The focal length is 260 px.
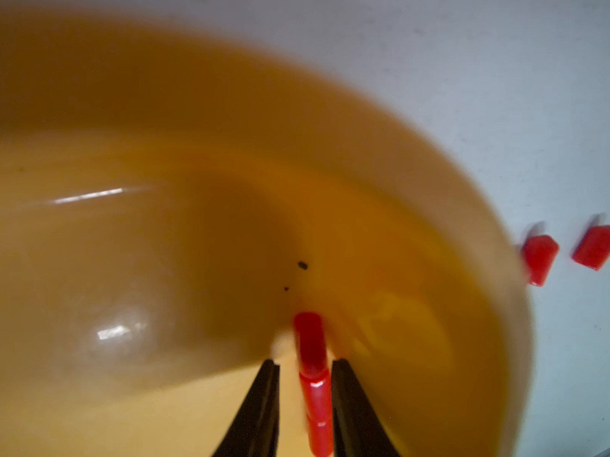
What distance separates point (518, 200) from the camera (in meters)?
0.12

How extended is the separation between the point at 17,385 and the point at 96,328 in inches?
0.99

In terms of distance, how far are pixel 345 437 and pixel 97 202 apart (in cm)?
8.6

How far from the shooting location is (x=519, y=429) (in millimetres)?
211

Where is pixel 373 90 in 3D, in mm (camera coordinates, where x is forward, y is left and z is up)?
(81, -22, 41)

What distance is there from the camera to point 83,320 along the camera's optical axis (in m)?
0.07

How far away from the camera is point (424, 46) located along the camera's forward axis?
8.2 cm

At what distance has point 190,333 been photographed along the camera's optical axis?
84mm

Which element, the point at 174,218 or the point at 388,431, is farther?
the point at 388,431

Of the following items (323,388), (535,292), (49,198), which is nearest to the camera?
(49,198)

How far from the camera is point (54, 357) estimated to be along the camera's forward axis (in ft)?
0.24

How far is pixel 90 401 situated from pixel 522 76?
18.4 cm

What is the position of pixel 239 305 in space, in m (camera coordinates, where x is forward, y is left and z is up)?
(0.087, 0.022, -0.024)

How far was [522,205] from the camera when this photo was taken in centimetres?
12.2

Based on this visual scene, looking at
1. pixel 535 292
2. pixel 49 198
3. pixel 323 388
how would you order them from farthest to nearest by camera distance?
pixel 535 292 > pixel 323 388 > pixel 49 198

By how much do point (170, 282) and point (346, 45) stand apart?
0.273 feet

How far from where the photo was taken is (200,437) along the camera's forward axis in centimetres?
10.0

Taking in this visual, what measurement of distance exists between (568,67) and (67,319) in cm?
19.3

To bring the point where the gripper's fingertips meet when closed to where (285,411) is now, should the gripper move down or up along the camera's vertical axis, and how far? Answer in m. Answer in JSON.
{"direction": "down", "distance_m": 0.023}

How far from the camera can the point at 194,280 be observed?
7.9cm

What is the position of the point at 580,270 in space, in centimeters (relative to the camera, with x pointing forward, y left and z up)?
(16.0, -16.9, -2.4)

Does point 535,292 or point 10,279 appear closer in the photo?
point 10,279

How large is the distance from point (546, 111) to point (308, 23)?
10.6 cm

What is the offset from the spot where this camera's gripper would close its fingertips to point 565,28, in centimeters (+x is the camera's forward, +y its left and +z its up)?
(0.1, -9.8, 12.0)

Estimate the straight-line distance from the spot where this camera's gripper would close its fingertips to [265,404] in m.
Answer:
0.03

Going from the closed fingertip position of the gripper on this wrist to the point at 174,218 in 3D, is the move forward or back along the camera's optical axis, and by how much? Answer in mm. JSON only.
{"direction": "back", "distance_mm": 24}

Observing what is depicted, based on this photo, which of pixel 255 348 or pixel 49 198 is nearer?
pixel 49 198
